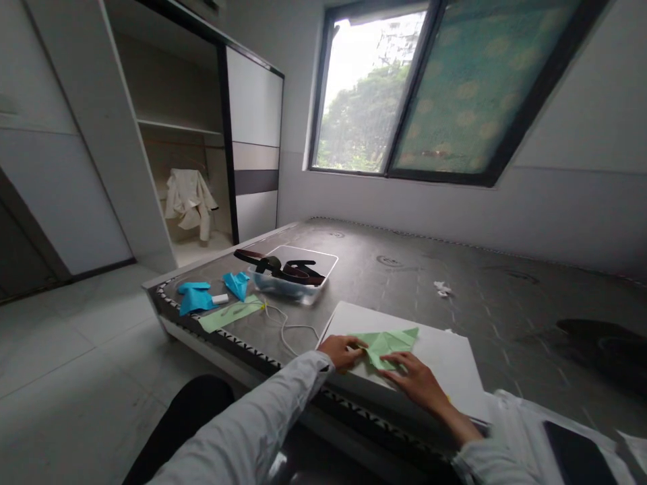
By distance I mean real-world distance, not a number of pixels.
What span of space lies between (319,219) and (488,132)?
1.315 meters

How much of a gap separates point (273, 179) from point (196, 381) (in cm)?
182.3

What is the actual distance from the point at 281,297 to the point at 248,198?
1.194 meters

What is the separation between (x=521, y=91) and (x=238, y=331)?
201.3 cm

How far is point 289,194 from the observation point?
1932 millimetres

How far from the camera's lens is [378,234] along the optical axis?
1664mm

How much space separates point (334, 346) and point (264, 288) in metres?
0.443

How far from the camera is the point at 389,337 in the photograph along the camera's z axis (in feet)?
1.867

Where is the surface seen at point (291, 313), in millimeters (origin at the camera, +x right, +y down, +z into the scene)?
(-119, 341, 769)

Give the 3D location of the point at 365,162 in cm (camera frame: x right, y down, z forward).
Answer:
(47.3, -123.5, 244.2)

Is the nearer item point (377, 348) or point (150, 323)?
point (377, 348)

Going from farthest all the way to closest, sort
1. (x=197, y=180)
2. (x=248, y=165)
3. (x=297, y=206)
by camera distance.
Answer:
(x=297, y=206) > (x=248, y=165) > (x=197, y=180)

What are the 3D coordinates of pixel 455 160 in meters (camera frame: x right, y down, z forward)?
(0.861, -0.721, 1.438)

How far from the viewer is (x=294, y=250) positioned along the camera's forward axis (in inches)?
41.11

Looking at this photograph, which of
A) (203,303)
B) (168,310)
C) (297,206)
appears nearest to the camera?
(203,303)

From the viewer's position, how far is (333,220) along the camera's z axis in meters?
1.912

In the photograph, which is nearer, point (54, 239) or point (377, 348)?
point (377, 348)

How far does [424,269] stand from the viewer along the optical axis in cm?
117.3

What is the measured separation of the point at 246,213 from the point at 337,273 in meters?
1.104

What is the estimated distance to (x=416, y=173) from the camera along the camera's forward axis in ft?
5.148

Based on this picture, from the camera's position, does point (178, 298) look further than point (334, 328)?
Yes

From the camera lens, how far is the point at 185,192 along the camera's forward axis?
131.6 centimetres

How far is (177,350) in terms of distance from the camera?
0.964 m
